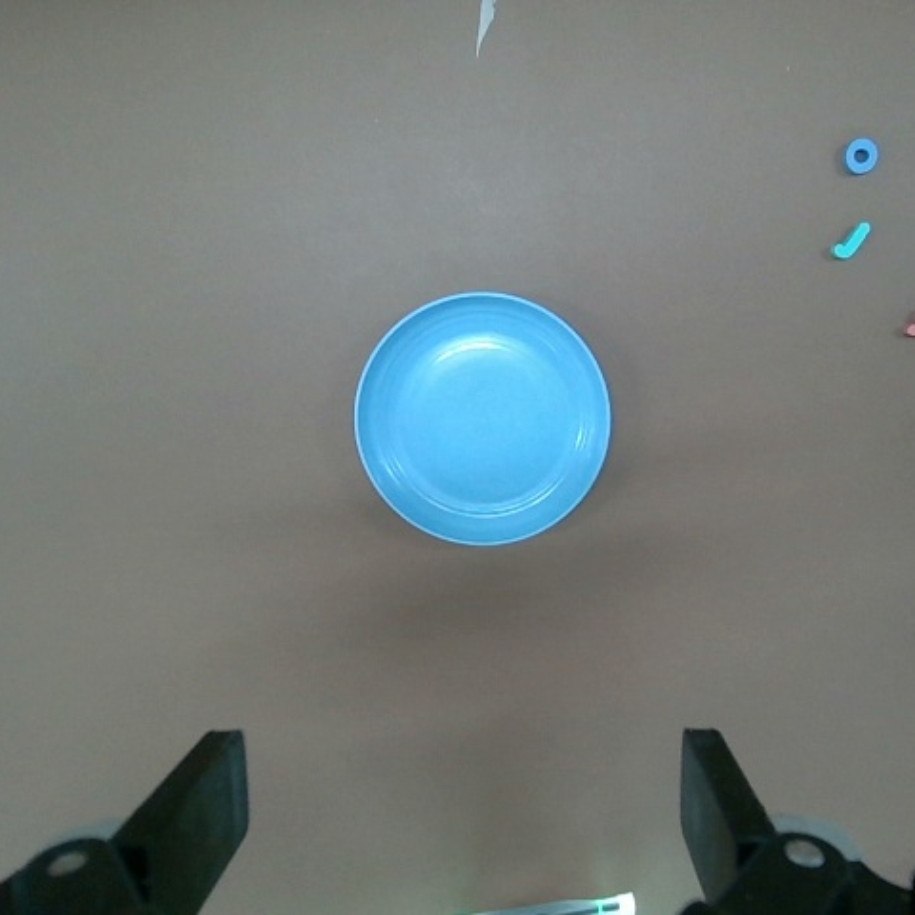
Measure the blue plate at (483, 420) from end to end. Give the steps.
True size: about 19.7 cm
Edges: (393, 329), (572, 508)
Size in the image = sqrt((572 - 393)^2 + (508 - 329)^2) = 253 px
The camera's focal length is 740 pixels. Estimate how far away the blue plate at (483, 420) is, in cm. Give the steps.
Depth = focal length * true size / size in the image = 740 * 19.7 / 253 = 57.6 cm
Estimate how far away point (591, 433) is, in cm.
58.4
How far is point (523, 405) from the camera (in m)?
0.588
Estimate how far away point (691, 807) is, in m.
0.141
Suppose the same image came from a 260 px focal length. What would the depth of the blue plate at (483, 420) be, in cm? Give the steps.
Depth = focal length * true size / size in the image = 260 * 19.7 / 253 = 20.2 cm
